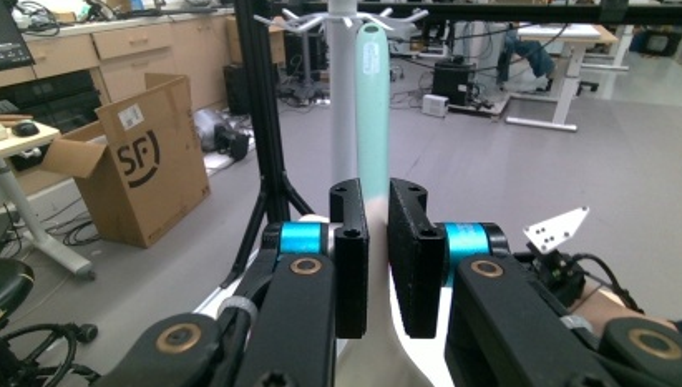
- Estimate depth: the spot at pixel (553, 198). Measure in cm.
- about 188.7 centimetres
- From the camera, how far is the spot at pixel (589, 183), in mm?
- about 2011 millimetres
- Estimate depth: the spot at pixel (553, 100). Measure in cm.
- about 326.8 centimetres
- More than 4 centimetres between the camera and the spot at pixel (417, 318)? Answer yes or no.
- yes
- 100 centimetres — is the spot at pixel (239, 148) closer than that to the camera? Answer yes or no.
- no
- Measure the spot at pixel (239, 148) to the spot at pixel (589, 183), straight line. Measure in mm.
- about 2094 millimetres
